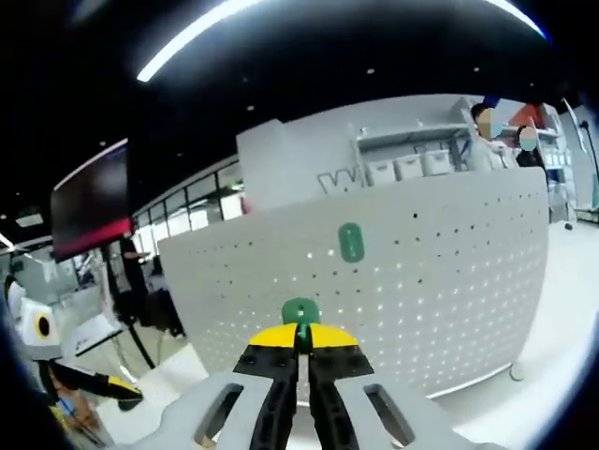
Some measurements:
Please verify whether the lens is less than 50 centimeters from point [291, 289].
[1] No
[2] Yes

2

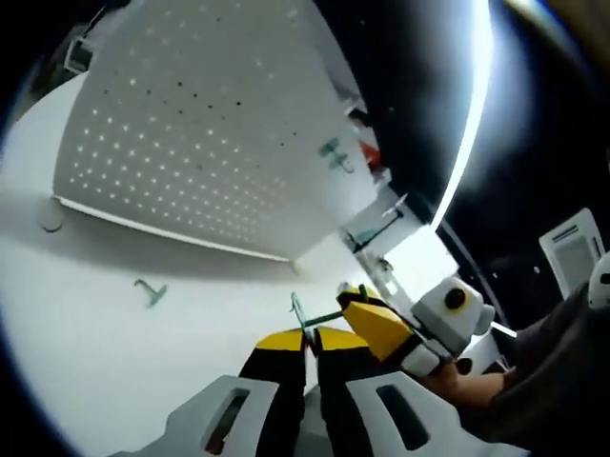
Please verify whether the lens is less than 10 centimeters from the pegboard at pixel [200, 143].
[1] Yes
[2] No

2

